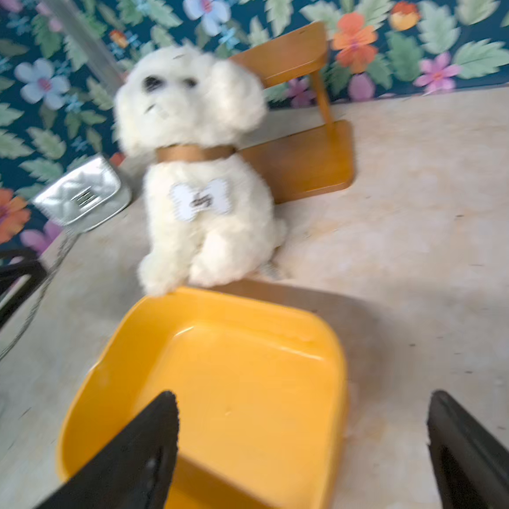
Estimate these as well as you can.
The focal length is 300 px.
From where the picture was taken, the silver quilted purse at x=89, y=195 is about 0.543 meters away.
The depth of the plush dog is 0.272 meters.
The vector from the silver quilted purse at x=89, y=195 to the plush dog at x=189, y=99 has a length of 0.386 meters.
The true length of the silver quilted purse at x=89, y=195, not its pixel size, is 0.143 meters.
